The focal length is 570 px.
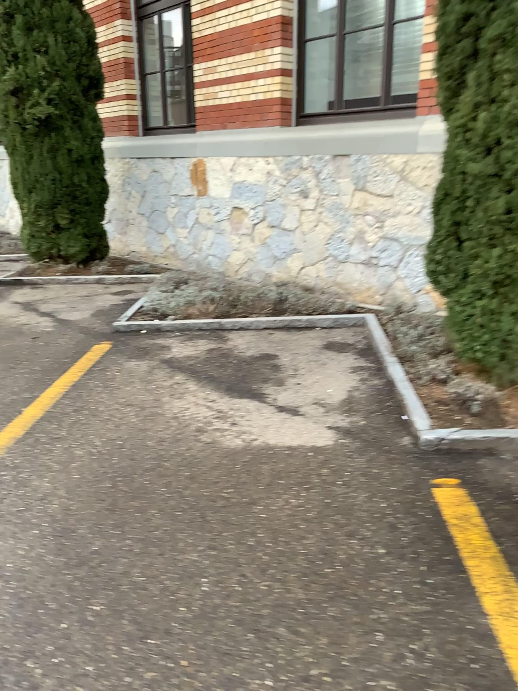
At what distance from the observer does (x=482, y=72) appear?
8.86 ft

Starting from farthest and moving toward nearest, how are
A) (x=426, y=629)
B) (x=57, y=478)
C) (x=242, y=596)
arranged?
(x=57, y=478) > (x=242, y=596) > (x=426, y=629)

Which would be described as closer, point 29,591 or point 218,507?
point 29,591

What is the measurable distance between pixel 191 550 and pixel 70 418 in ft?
5.07

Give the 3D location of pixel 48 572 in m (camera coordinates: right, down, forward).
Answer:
(-0.78, 0.87, 2.12)

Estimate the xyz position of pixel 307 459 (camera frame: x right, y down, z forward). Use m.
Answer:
(0.25, 0.60, 2.86)

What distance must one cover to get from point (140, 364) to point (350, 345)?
5.36 feet

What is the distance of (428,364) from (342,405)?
24.2 inches

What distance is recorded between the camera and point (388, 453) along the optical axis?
9.39 feet

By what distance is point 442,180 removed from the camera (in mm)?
3076

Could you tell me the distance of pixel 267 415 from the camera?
3.36 metres

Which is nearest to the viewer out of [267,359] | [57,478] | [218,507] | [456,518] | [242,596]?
[242,596]

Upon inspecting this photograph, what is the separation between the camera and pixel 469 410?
304cm

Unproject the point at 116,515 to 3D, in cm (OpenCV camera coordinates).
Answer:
(-61, 76, 244)

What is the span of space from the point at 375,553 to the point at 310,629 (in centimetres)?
45

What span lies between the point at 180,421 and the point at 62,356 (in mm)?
1683

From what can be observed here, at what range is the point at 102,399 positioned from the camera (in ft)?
12.1

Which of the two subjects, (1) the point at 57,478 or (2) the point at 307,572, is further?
(1) the point at 57,478

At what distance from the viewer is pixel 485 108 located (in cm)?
274

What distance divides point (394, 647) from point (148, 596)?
0.83 meters

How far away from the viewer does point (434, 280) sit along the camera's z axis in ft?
10.7

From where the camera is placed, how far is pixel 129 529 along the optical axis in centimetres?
235

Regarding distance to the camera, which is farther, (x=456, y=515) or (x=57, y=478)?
(x=57, y=478)
